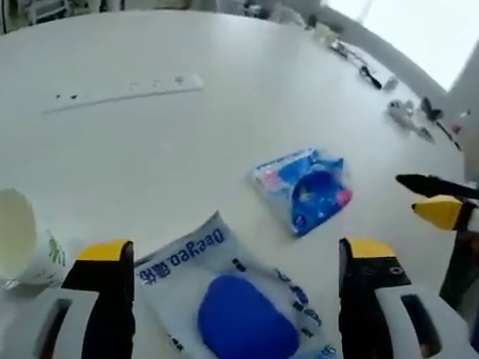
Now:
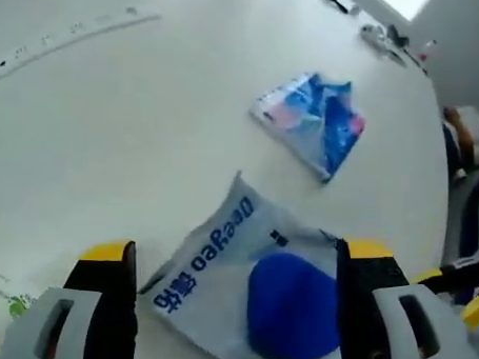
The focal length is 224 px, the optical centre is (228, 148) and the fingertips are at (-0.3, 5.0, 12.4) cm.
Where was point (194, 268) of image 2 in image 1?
[171, 262]
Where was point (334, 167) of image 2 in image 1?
[307, 228]
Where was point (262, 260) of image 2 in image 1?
[221, 277]
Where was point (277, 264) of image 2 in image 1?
[232, 285]
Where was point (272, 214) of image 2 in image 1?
[237, 246]
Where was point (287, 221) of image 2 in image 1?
[248, 255]
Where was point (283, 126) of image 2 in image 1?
[269, 190]
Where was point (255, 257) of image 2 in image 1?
[216, 272]
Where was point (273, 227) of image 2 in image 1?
[235, 256]
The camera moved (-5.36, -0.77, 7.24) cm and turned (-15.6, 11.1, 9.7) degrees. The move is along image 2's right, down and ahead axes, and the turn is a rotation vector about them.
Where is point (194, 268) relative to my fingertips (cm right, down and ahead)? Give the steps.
Same point in image 1: (171, 262)
Lens distortion: too large to triangulate
Depth by eye ≈ 11.8 cm
Right of the camera ≈ -2.0 cm
Down from the camera ≈ 7.1 cm
Offset = (right, down, depth) − fingertips = (-2.0, 7.1, 11.8) − (-0.3, 5.0, 12.4) = (-1.7, 2.1, -0.6) cm
Between the fingers? no
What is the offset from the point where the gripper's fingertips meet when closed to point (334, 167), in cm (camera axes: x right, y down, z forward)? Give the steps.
Same point in image 1: (307, 228)
Lens distortion: large, but it mostly cancels out here
Without the rotation = (307, 228) rotated by (15.6, -11.1, -9.7) degrees = (264, 152)
Disparity in x = 264 − 334 = -70 px
Pixels from centre = 264 − 228 = 36 px
Depth = (focal length × move right − pixels from centre × move ahead) / disparity = (224 × (-5.36) − 36 × 7.24) / (-70) = (-1200.64 − 260.64) / (-70) = -1461.28 / (-70) = 20.9 cm
Right of the camera ≈ 10.7 cm
Down from the camera ≈ 1.9 cm
Offset = (right, down, depth) − fingertips = (10.7, 1.9, 20.9) − (-0.3, 5.0, 12.4) = (11.0, -3.1, 8.5) cm
Between the fingers? no
